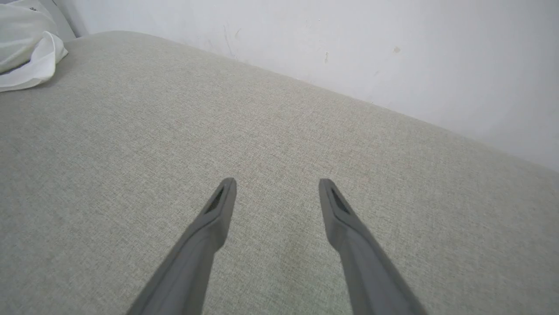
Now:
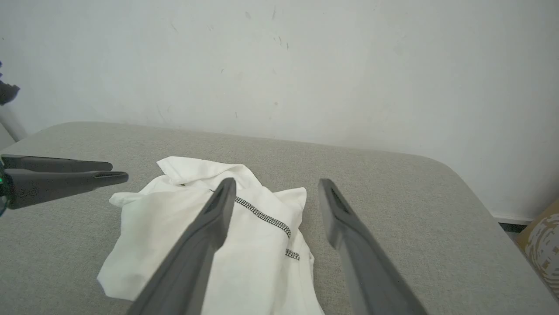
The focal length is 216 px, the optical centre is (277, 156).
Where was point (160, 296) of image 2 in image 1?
on the gripper
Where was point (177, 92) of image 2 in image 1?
[252, 10]
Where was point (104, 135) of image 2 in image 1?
[147, 51]
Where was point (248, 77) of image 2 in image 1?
out of view
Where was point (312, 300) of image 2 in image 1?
out of view
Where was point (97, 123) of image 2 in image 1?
[147, 35]
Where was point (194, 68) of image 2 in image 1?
out of view
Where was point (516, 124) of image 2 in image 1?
out of view
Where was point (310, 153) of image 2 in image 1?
[455, 152]
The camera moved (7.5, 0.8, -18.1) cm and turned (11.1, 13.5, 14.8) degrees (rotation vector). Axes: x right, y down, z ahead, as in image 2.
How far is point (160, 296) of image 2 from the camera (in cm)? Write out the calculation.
Match in image 1: it moves with the camera, so can't triangulate
Estimated depth ≈ 5.8 cm
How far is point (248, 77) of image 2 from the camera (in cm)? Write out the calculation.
Match in image 1: out of view, so can't triangulate
Estimated depth ≈ 59.1 cm
